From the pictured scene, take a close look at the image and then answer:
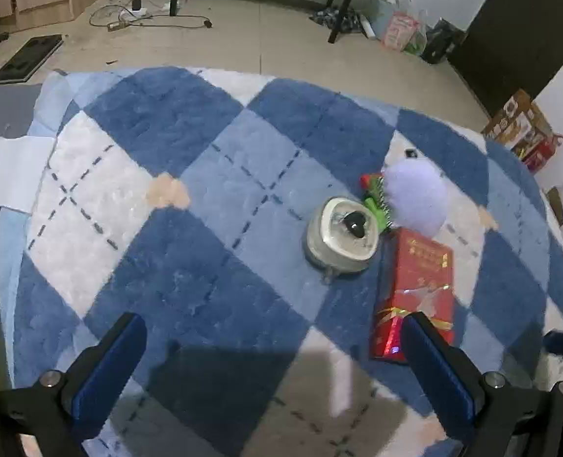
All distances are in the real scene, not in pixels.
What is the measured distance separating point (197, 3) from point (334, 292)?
174.1 cm

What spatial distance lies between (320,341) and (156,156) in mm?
171

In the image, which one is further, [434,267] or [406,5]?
[406,5]

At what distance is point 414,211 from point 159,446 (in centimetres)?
23.0

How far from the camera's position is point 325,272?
7.79 inches

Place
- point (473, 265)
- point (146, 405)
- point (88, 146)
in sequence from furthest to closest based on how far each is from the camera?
point (473, 265)
point (88, 146)
point (146, 405)

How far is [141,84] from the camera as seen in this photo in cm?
22.8

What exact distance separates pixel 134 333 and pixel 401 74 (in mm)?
1726

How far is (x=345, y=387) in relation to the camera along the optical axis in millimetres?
170

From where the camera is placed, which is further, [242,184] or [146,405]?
[242,184]

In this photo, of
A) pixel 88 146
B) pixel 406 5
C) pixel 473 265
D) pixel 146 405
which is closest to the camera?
pixel 146 405

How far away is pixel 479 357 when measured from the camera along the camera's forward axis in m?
0.195

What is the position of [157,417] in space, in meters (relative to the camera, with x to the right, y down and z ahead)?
(-0.071, 0.110, 0.139)

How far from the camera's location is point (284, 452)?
0.146 m

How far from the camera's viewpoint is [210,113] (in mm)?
230

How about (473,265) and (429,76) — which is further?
(429,76)

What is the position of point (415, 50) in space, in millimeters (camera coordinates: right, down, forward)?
(869, -1146, 1550)

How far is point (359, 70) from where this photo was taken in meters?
1.288

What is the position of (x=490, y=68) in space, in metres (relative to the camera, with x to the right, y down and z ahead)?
(1.329, -1.005, 1.354)

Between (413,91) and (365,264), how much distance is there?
1.517 m

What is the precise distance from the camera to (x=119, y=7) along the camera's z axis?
3.507 ft

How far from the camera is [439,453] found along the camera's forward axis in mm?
156

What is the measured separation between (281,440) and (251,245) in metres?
0.127
